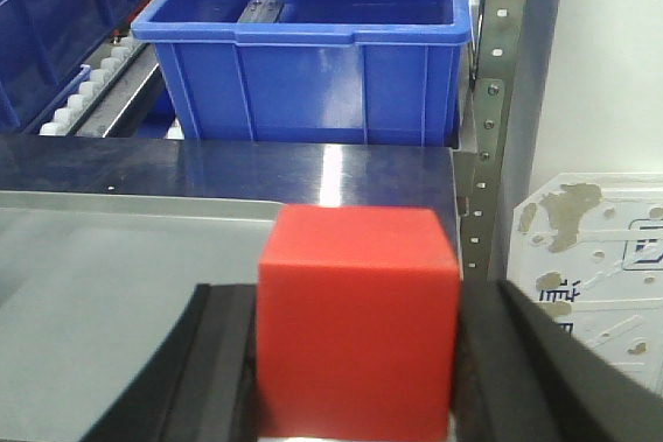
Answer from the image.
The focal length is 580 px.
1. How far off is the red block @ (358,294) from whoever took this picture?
Approximately 3.6 inches
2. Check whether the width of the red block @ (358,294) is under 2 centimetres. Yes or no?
No
